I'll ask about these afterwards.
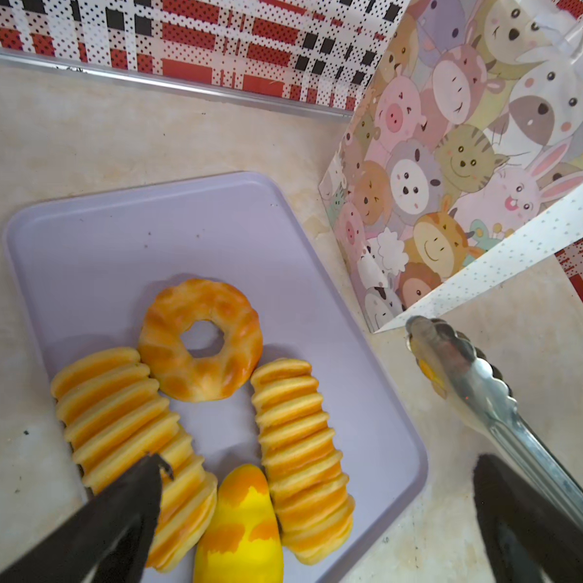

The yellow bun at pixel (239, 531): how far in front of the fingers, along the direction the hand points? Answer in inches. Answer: The yellow bun at pixel (239, 531) is 2.8 in ahead.
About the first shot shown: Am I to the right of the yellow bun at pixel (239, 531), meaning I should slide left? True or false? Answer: true
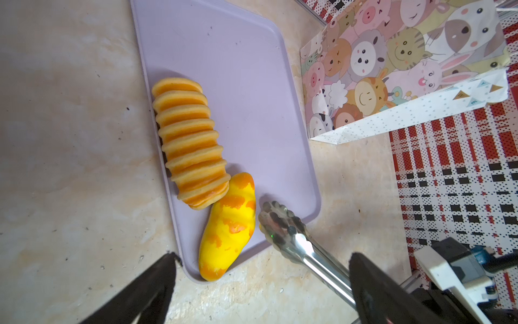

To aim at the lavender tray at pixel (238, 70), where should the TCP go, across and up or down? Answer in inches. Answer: Move 1.5 in to the left and 3.0 in up.
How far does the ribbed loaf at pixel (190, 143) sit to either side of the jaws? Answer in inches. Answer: Just about 3.1 in to the left.
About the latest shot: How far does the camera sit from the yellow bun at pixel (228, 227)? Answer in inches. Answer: Depth: 8.5 in.
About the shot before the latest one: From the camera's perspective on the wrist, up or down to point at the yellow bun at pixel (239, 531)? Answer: Shift down, then it points at the yellow bun at pixel (239, 531).
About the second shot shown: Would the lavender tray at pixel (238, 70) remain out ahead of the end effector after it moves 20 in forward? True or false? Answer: false
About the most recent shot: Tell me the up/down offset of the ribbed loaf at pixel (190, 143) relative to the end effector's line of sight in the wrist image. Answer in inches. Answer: Nudge it 0.5 in up.
